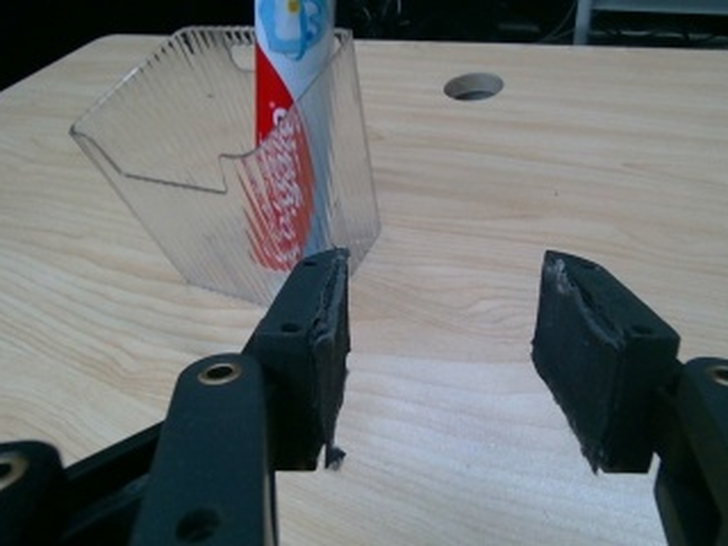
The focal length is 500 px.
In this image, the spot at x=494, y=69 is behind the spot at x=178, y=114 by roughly 0.139 m.
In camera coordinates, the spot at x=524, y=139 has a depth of 0.341 m.
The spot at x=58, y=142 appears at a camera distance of 0.479 m.
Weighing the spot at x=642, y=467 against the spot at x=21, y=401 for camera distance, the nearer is the spot at x=642, y=467.
